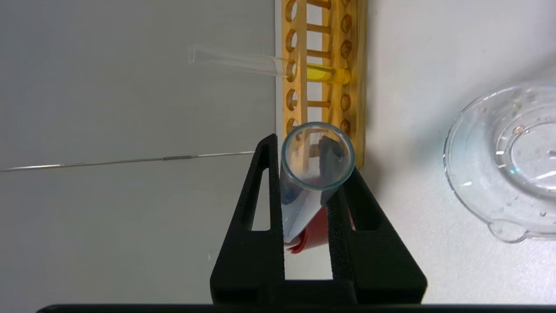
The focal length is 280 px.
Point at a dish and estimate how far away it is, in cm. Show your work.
Location: (508, 161)
Edge pixels: (499, 89), (499, 239)
Span in pixels = 239 - 89 = 150 px
Real span ≈ 10.8 cm
Depth = focal length × real span / span in pixels = 280 × 10.8 / 150 = 20.2 cm
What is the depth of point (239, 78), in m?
0.477
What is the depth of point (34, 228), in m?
0.366
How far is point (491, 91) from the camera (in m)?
0.208
